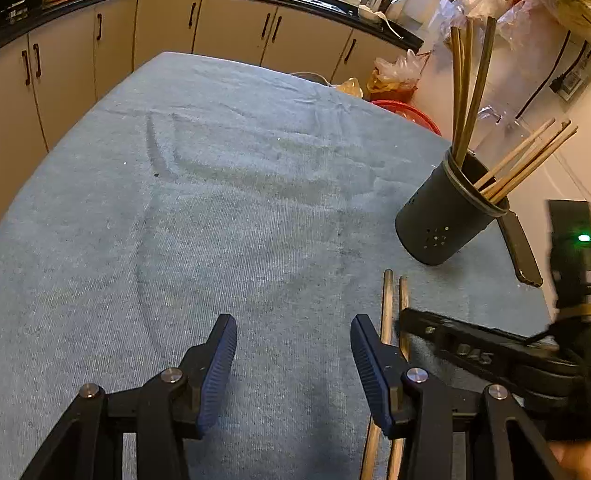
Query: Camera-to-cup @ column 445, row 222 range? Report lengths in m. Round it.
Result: The camera is 0.23 m from the cup @ column 445, row 222.
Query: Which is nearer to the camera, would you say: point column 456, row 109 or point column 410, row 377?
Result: Should be point column 410, row 377.
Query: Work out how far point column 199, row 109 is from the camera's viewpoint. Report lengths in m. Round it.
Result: Approximately 0.31 m.
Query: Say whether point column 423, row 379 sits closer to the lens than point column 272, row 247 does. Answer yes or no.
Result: Yes.
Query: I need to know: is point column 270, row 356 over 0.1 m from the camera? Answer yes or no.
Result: Yes.
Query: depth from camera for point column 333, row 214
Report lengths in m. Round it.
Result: Maybe 0.27 m.
